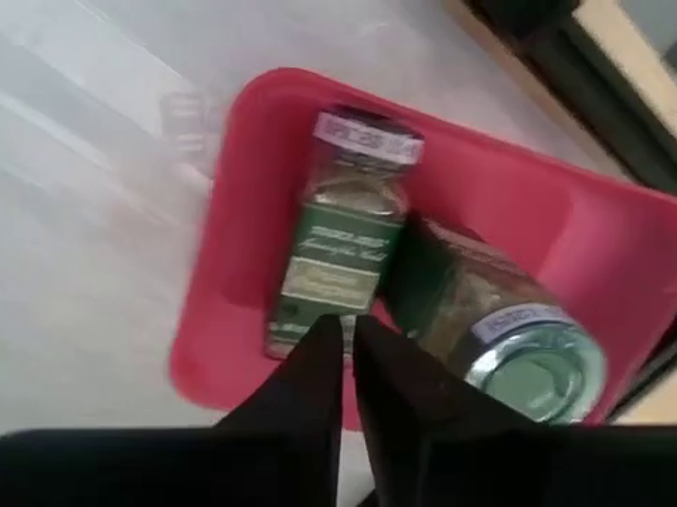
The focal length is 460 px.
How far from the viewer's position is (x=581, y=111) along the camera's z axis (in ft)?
0.713

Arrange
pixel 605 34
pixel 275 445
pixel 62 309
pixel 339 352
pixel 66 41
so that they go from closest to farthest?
pixel 275 445, pixel 339 352, pixel 66 41, pixel 605 34, pixel 62 309

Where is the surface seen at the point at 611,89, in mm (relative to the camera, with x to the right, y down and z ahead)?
(120, -73, 210)

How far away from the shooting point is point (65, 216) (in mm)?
201

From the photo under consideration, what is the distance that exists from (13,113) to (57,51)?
3.3 centimetres

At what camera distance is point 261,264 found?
225 mm

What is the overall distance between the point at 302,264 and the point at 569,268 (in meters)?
0.155

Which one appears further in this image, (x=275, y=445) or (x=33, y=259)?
(x=33, y=259)

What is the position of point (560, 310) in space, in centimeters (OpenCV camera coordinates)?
(6.8, 1.8, 14.6)

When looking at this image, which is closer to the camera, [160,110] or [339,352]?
[339,352]

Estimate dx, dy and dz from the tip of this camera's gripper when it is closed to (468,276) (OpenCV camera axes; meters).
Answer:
(0.040, -0.011, 0.045)

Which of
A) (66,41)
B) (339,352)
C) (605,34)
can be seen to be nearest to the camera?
(339,352)

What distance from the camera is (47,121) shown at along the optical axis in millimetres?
185

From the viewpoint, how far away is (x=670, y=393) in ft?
1.008

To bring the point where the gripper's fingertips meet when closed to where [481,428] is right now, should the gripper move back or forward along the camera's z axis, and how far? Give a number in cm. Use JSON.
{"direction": "back", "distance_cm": 5.2}

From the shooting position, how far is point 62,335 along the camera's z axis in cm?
22.4

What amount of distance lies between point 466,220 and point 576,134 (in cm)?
6.5

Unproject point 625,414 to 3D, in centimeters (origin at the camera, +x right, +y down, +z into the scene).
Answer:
(16.9, 9.6, 28.1)

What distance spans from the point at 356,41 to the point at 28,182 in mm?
156

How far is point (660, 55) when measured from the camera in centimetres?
22.4

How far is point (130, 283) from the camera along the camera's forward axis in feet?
0.721

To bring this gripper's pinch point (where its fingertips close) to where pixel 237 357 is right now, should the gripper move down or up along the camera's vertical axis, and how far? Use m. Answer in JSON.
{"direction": "down", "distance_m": 0.037}

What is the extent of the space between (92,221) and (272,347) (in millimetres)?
103

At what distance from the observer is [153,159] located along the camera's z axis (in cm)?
19.8

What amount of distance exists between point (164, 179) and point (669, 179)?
241mm

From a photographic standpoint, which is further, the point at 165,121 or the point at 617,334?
the point at 617,334

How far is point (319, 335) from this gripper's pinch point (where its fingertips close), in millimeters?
20
